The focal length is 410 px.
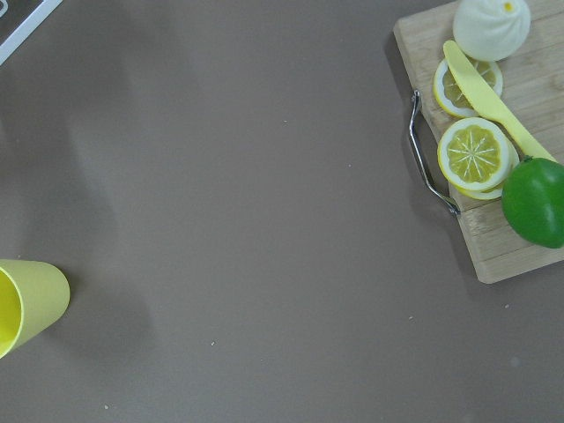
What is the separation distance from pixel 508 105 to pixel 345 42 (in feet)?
0.49

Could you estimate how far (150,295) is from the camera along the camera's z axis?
36.2cm

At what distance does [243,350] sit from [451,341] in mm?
181

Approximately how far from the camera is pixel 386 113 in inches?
14.36

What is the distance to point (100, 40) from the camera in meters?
0.37

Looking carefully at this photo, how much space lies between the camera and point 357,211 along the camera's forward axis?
36.2 centimetres

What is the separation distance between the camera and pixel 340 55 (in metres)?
0.37

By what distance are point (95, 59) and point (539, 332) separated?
46.3cm

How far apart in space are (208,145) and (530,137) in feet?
0.90

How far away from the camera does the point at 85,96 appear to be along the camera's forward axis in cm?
37.0

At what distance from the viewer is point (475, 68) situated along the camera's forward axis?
1.124 feet

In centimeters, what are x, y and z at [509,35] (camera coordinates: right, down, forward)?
(17.6, -13.8, 31.7)

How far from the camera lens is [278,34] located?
369 millimetres

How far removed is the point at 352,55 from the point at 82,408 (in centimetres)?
39.4

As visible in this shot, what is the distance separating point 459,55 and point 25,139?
15.19 inches

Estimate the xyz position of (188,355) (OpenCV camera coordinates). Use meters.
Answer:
(-0.083, 0.124, 0.359)

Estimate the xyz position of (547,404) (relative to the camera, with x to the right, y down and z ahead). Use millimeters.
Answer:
(230, 165, 353)

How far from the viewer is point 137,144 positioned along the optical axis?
36.7cm
